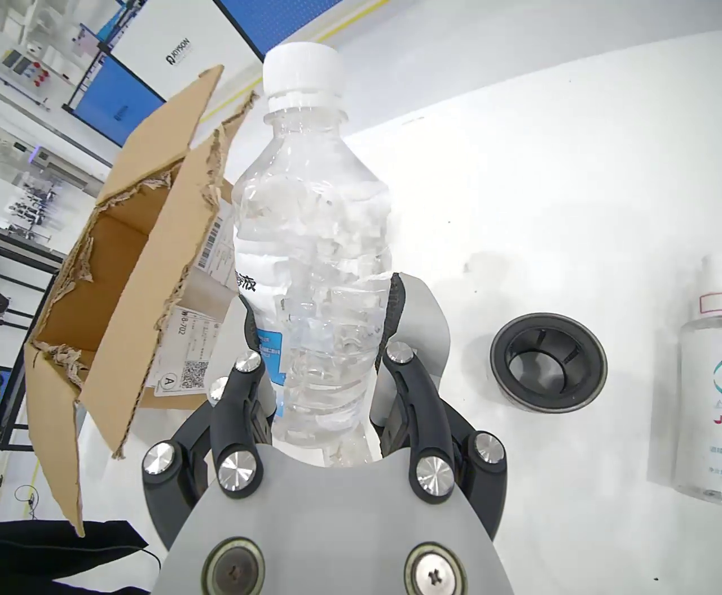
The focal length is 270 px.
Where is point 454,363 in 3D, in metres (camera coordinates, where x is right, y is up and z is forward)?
(0.093, -0.061, 0.223)

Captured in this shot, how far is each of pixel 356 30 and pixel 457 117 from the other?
240.5cm

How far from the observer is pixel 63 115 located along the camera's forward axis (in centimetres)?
311.2

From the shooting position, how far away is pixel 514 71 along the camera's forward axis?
1.07m

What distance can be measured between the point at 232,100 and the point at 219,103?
0.871ft

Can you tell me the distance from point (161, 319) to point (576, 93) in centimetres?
39.8

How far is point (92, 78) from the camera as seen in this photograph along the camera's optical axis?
2.72 metres

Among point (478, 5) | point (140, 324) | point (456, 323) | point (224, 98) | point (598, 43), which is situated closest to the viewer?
point (140, 324)

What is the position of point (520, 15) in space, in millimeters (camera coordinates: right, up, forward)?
(876, 1347, 1159)

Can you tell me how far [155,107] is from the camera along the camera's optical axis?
10.039 feet

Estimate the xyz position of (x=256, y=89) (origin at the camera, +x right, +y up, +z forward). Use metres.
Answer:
(-0.813, 1.926, 2.518)

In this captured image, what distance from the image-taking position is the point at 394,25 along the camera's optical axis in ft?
5.56

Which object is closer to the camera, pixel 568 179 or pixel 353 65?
pixel 568 179

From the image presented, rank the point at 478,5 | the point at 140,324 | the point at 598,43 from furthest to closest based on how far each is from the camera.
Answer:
the point at 478,5
the point at 598,43
the point at 140,324

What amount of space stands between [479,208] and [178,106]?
1.113 feet

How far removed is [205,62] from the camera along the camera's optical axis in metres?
2.57

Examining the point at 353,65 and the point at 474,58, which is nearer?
the point at 474,58

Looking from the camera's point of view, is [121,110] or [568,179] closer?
[568,179]

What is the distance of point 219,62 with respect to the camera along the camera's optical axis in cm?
255.3

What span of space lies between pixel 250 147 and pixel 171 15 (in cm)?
153.7

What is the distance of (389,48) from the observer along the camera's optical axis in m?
1.62

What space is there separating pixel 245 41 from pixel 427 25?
1783mm

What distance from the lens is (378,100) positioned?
1.47 metres
